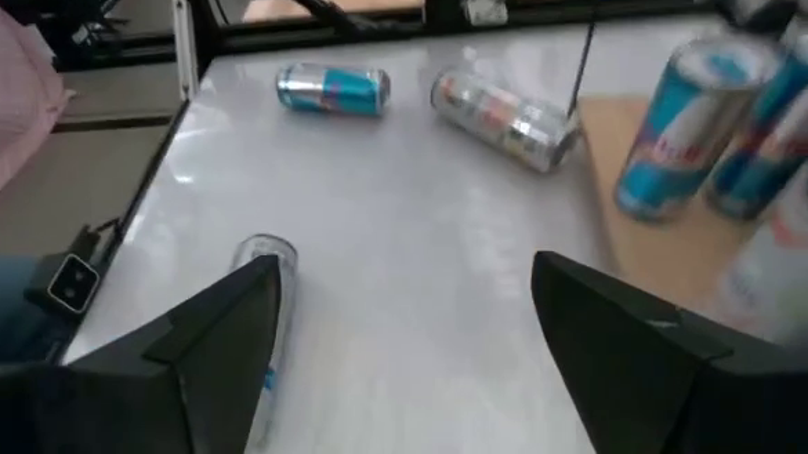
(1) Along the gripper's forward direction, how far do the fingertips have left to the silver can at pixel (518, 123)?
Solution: Approx. 0.342 m.
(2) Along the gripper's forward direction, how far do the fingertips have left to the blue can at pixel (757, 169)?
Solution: Approx. 0.201 m.
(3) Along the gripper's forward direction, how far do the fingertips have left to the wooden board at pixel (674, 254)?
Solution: Approx. 0.201 m.
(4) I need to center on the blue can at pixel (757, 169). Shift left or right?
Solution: It's right for the blue can at pixel (757, 169).
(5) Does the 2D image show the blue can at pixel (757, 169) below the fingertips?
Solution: No.
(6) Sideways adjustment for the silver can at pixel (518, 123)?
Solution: 0.141 m right or so.
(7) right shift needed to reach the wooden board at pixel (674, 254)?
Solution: Yes
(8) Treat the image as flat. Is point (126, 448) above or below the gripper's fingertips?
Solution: Point (126, 448) appears below the gripper's fingertips in the image.
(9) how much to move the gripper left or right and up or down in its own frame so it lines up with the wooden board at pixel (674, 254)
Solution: You'd move 0.222 m right and 0.096 m down.
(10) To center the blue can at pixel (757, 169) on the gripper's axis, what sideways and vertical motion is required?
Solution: The gripper should go 0.264 m right and 0.029 m down.
